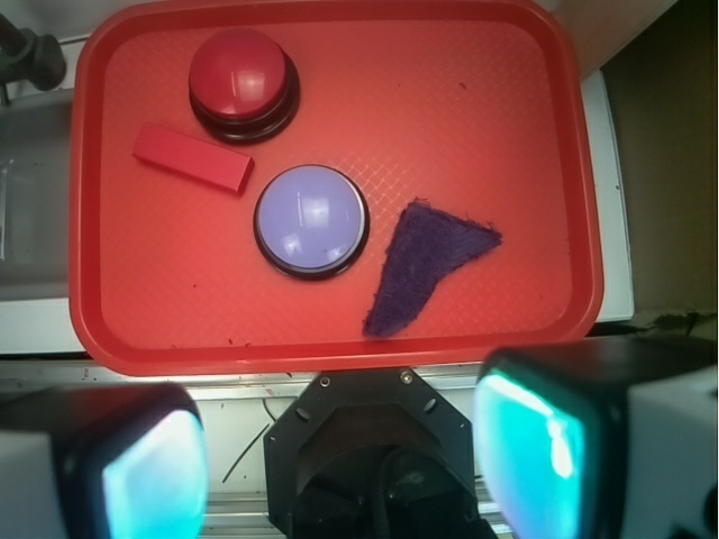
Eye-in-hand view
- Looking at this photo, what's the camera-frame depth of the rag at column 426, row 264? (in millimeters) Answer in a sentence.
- The camera sees the rag at column 426, row 264 at a depth of 276 mm.
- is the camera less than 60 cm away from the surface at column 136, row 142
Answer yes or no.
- Yes
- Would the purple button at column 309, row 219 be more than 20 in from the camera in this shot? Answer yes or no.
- No
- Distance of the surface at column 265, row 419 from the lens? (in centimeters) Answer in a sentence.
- The surface at column 265, row 419 appears at a camera distance of 27.8 cm.
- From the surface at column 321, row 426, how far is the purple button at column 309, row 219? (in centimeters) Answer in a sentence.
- From the surface at column 321, row 426 to the purple button at column 309, row 219 it is 14.5 cm.
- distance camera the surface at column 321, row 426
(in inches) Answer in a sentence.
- The camera is separated from the surface at column 321, row 426 by 10.2 in.
